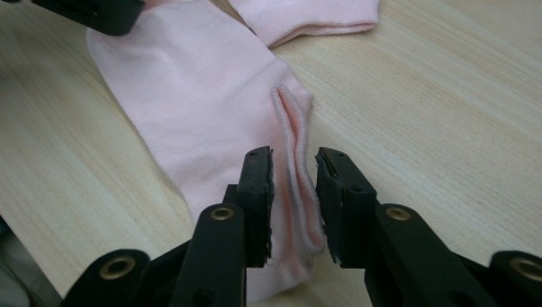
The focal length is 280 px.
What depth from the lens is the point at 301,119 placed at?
0.400 ft

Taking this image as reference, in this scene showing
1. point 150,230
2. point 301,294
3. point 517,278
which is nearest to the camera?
point 517,278

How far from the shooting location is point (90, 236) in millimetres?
129

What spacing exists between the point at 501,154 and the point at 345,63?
0.085 metres

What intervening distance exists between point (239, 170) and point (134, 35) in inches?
4.27

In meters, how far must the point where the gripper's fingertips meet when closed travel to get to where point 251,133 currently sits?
0.023

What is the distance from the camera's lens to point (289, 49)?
15.3cm

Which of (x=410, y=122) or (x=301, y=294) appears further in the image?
(x=410, y=122)

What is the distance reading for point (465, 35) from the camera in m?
0.147

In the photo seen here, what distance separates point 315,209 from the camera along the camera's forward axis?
9.5 cm

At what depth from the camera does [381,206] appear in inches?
2.85

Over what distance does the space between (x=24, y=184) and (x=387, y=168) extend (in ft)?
0.590

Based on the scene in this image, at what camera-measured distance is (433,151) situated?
13.0 centimetres

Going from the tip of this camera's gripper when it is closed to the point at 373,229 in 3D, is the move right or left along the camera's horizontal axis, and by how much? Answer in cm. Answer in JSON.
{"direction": "right", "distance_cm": 1.7}

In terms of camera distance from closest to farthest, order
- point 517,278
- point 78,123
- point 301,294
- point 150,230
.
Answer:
point 517,278, point 301,294, point 150,230, point 78,123

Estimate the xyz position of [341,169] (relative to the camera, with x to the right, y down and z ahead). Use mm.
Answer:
(21, 5, 83)

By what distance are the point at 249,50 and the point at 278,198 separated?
8.8 cm

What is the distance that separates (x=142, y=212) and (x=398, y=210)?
11.1 cm

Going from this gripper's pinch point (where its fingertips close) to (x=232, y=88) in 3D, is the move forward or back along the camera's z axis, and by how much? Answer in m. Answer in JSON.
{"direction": "forward", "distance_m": 0.031}

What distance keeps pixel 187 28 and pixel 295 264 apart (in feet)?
0.446

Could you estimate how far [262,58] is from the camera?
14.7 cm

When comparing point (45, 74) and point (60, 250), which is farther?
point (45, 74)

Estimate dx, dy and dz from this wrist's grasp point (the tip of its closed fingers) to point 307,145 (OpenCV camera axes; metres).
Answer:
(0.008, -0.010, 0.012)

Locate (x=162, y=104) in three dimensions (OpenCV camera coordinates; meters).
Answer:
(-0.056, -0.026, 0.145)

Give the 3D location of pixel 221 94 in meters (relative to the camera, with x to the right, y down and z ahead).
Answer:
(-0.025, -0.030, 0.143)

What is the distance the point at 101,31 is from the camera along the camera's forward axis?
5.36 inches

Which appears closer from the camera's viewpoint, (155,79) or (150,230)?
(150,230)
